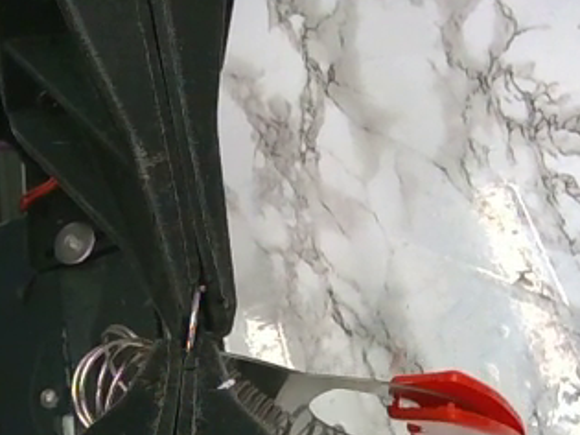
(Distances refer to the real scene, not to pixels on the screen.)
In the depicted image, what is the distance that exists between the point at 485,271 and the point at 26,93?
0.906ft

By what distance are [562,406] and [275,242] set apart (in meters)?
0.175

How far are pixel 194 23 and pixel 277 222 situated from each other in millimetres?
299

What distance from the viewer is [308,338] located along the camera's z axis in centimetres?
39.7

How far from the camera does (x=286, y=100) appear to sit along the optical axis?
470mm

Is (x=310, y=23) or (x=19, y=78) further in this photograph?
(x=310, y=23)

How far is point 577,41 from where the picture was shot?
1.405 ft

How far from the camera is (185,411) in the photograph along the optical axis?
0.100 meters

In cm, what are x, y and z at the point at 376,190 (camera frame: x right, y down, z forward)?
(4.9, -1.5, 42.4)

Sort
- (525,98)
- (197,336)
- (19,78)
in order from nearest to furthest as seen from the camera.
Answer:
(197,336), (19,78), (525,98)

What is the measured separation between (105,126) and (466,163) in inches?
11.77

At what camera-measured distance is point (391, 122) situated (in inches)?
17.36

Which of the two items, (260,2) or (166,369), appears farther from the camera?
(260,2)

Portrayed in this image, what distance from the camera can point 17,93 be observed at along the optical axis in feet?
0.562

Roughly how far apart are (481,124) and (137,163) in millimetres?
321

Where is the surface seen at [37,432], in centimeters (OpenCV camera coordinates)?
(-15.1, 12.9, 41.5)

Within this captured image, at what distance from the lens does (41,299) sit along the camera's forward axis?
1.492 ft

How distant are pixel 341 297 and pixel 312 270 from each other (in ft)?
0.081

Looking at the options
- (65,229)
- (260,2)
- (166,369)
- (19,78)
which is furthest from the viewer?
(260,2)

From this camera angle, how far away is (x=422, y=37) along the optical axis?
18.10 inches

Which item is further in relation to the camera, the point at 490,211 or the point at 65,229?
the point at 65,229

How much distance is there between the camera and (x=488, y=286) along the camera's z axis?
382mm

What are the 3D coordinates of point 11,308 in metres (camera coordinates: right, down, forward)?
(-0.183, 0.060, 0.459)
